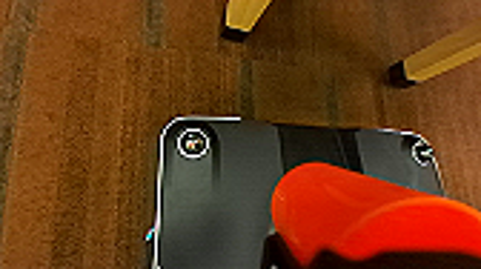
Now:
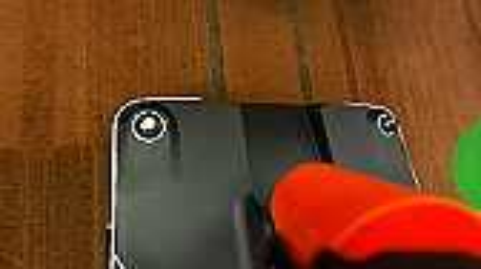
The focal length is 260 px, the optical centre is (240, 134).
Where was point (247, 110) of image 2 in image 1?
[284, 130]
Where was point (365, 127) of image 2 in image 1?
[399, 154]
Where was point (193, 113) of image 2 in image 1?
[234, 132]
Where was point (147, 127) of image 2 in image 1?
[191, 145]
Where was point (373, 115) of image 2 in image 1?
[408, 144]
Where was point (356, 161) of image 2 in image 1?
hidden
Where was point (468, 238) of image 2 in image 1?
on the gripper
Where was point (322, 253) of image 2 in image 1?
on the gripper
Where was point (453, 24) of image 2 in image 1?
out of view
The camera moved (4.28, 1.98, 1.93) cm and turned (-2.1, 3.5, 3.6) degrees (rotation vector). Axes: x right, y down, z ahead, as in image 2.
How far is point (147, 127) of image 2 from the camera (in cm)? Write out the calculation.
In image 1: (191, 145)
Lens distortion: small
Corrected for the turn = (191, 145) rotated by (2.1, -3.5, -3.6) degrees = (175, 139)
Shift in x = 175 − 147 = 28 px
Pixels from centre = 175 − 240 = -65 px
Depth = (focal length × move right − pixels from centre × move ahead) / shift = (260 × 4.28 − (-65) × 1.93) / 28 = (1112.8 − (-125.45)) / 28 = 1238.25 / 28 = 44.2 cm
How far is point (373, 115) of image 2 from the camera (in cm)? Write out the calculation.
In image 1: (408, 144)
Lens distortion: small
Corrected for the turn = (408, 144) rotated by (2.1, -3.5, -3.6) degrees = (386, 125)
Shift in x = 386 − 373 = 13 px
Pixels from centre = 386 − 240 = 146 px
Depth = (focal length × move right − pixels from centre × move ahead) / shift = (260 × 4.28 − 146 × 1.93) / 13 = (1112.8 − 281.78) / 13 = 831.02 / 13 = 63.9 cm
